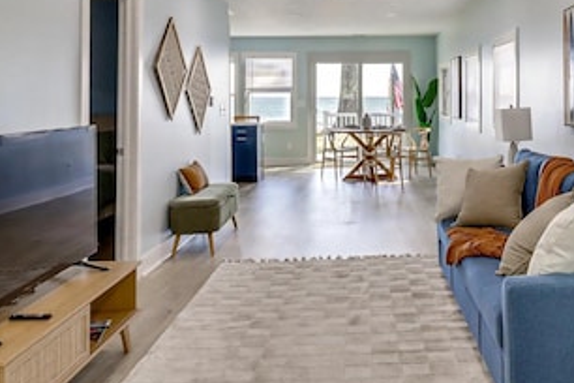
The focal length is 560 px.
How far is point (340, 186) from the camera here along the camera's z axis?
8.59 metres

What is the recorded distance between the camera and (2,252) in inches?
97.5

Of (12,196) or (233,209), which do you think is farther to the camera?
(233,209)

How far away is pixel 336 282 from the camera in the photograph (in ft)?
13.2

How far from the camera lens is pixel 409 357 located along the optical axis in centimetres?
279

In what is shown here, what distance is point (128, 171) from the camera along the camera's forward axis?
442cm

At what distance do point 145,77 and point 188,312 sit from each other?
72.9 inches

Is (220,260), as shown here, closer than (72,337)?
No

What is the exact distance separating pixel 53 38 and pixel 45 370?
177 centimetres

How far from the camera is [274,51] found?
442 inches

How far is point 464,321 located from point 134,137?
2694 mm

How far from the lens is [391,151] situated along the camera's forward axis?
30.2ft

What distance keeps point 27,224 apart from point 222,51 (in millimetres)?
4364

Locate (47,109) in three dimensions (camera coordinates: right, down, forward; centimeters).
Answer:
(-123, -45, 329)

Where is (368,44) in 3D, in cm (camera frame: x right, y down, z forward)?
(163, -294, 1089)

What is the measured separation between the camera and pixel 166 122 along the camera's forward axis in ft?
16.5

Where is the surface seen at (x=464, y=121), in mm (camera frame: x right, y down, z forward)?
(2597, -1024, 7872)

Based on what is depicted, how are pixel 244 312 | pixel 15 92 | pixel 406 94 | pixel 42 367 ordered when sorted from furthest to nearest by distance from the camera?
pixel 406 94 → pixel 244 312 → pixel 15 92 → pixel 42 367

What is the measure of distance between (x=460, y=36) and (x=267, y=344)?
20.5ft

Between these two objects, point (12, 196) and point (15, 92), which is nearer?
point (12, 196)

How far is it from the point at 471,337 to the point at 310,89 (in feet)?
28.8

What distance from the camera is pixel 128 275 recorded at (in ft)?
10.5

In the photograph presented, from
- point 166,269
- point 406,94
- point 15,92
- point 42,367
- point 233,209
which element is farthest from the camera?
point 406,94
